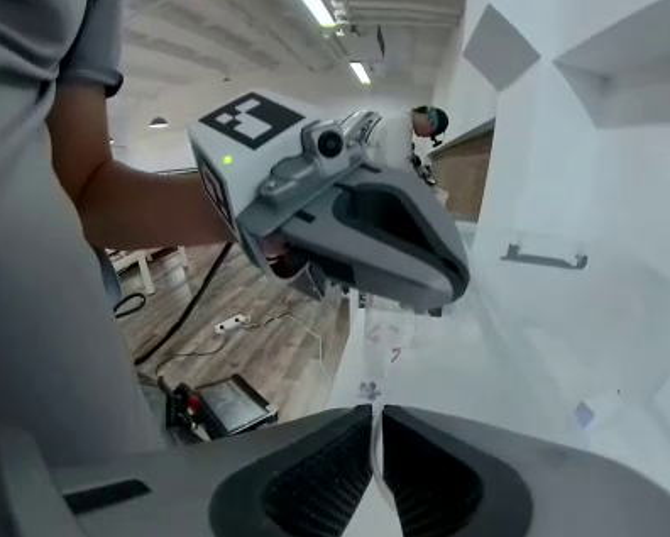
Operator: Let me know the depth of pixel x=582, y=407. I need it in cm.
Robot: Seen from the camera, pixel x=582, y=407 lies at a depth of 26.5 cm.
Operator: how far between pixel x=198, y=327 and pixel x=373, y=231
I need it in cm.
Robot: The distance separating pixel x=198, y=327 and pixel x=373, y=231 is roughly 210.7 cm.
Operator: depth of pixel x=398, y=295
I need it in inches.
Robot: From the lens, pixel x=398, y=295 is about 5.0 in away.
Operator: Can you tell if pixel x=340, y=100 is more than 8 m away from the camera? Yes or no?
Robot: no
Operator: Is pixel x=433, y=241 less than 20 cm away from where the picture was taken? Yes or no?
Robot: yes
